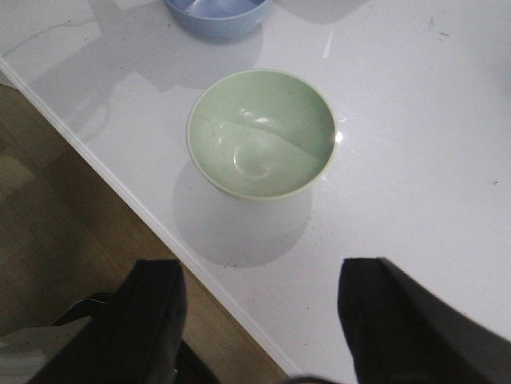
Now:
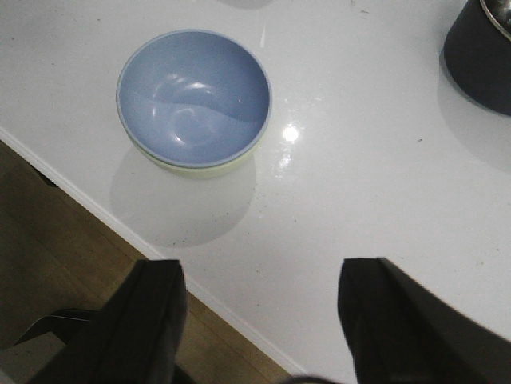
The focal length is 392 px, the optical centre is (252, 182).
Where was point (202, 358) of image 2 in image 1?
[229, 359]
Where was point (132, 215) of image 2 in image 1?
[186, 232]
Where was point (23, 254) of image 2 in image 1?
[70, 236]
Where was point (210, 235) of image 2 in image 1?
[261, 262]
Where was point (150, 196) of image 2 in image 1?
[205, 215]
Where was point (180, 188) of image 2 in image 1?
[235, 209]
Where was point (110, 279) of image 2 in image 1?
hidden
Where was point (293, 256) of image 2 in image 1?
hidden
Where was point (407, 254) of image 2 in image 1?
[469, 307]
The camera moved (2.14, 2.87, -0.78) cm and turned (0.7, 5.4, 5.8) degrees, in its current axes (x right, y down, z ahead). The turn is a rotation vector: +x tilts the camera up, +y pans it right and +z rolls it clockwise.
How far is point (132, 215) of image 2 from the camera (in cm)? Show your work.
Same point in image 1: (186, 232)
Lens distortion: small
Corrected for the turn = (186, 232) rotated by (-0.7, -5.4, -5.8) degrees = (153, 246)
Parallax in y = 246 - 215 = 31 px
Pixels from centre = 246 - 182 = 64 px
Depth = (focal length * move down - pixels from centre * move ahead) / parallax = (392 * 2.87 - 64 * (-0.78)) / 31 = (1125.04 - (-49.92)) / 31 = 1174.96 / 31 = 37.9 cm
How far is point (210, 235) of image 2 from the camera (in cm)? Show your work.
Same point in image 1: (261, 262)
Lens distortion: small
Corrected for the turn = (261, 262) rotated by (-0.7, -5.4, -5.8) degrees = (232, 268)
Parallax in y = 268 - 235 = 33 px
Pixels from centre = 268 - 182 = 86 px
Depth = (focal length * move down - pixels from centre * move ahead) / parallax = (392 * 2.87 - 86 * (-0.78)) / 33 = (1125.04 - (-67.08)) / 33 = 1192.12 / 33 = 36.1 cm
